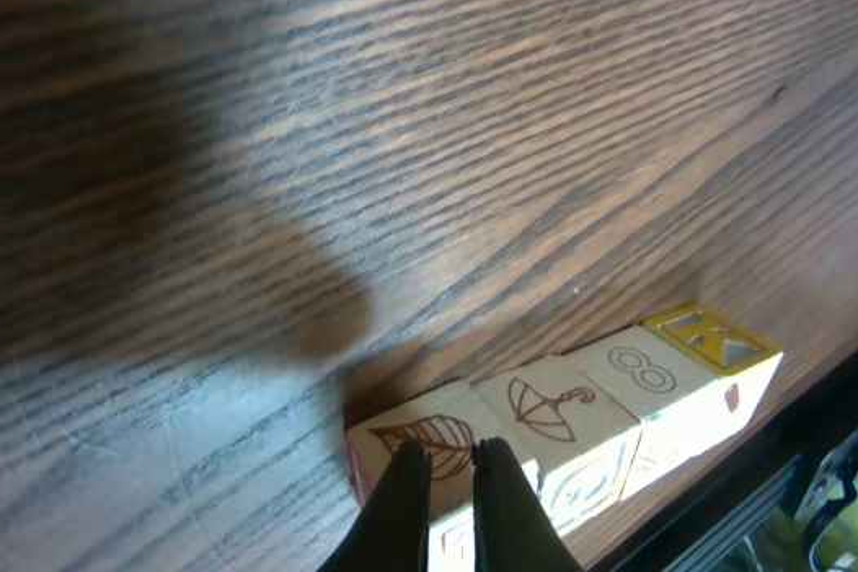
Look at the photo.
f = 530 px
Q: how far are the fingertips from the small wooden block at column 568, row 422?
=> 1.6 inches.
